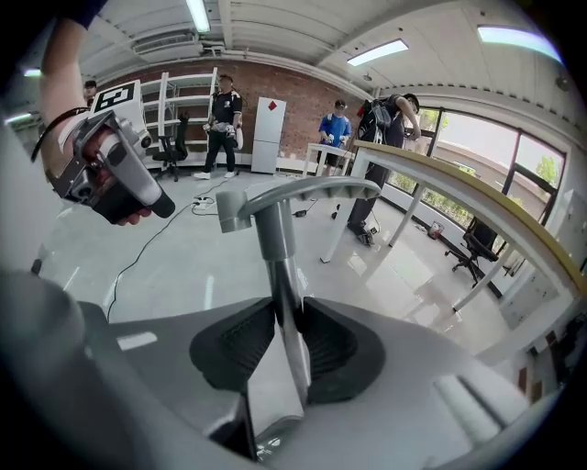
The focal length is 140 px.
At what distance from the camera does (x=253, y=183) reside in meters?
2.138

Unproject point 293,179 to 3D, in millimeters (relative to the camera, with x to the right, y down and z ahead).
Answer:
(32, -1105, 2782)

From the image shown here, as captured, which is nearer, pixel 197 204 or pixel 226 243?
pixel 226 243

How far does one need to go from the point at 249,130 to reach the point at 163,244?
9.788ft

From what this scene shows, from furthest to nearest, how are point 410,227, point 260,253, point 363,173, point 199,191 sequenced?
point 410,227 > point 199,191 > point 260,253 > point 363,173

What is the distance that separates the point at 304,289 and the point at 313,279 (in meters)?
0.097

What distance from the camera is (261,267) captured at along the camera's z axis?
2.614 ft

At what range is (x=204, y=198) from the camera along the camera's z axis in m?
1.389

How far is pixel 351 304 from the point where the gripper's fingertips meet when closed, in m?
0.749

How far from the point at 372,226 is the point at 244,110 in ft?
10.894

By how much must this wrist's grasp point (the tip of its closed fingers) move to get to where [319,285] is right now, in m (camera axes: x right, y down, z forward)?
(0.164, 0.252, 0.659)

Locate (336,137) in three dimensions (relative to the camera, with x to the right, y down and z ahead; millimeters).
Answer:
(763, -1662, 2084)

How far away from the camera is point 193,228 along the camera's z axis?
954 millimetres

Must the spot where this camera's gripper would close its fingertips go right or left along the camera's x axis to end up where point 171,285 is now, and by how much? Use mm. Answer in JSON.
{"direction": "left", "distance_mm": 617}

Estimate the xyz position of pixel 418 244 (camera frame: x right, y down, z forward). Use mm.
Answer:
(1676, 163, 1463)

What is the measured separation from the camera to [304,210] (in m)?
1.443

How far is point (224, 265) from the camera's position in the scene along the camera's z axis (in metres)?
0.746

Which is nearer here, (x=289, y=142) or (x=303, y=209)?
(x=303, y=209)

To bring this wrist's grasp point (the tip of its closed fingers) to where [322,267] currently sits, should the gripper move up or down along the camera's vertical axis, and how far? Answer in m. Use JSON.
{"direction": "down", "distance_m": 0.179}

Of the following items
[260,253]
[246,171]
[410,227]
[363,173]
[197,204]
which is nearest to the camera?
[363,173]

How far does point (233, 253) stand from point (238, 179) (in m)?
1.770

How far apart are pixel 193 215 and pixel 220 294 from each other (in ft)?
2.839

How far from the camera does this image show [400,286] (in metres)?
0.827

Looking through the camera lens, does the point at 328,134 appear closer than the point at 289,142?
Yes

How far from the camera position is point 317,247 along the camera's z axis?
105.9 cm

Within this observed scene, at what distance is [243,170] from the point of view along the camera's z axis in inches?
111.44

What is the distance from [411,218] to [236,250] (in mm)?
3282
